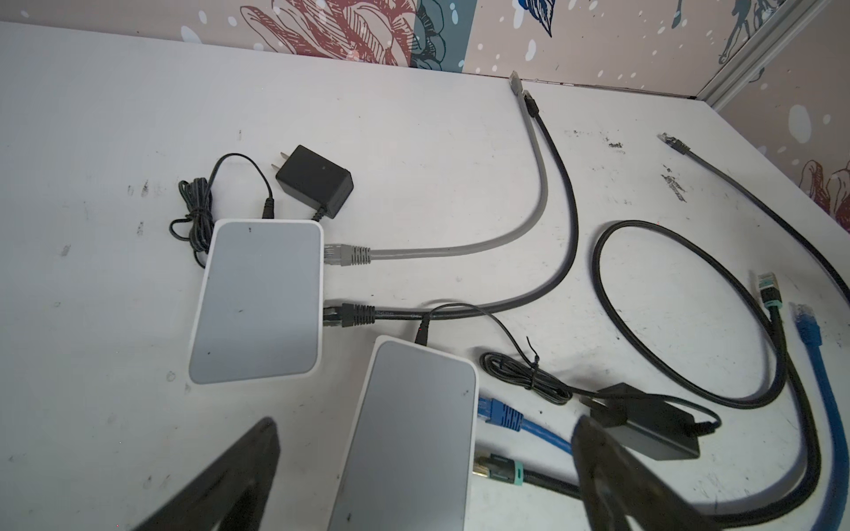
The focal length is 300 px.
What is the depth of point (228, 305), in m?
0.177
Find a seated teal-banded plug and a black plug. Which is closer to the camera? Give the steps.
Seated teal-banded plug: pixel (496, 471), depth ≈ 17.0 cm
Black plug: pixel (350, 314), depth ≈ 19.9 cm
Depths: 17.0 < 19.9
Answer: seated teal-banded plug
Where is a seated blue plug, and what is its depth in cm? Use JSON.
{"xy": [499, 413], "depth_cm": 18.9}
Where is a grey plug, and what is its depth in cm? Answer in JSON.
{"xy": [347, 254], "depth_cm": 22.0}
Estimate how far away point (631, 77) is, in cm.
57.1
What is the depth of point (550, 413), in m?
0.210
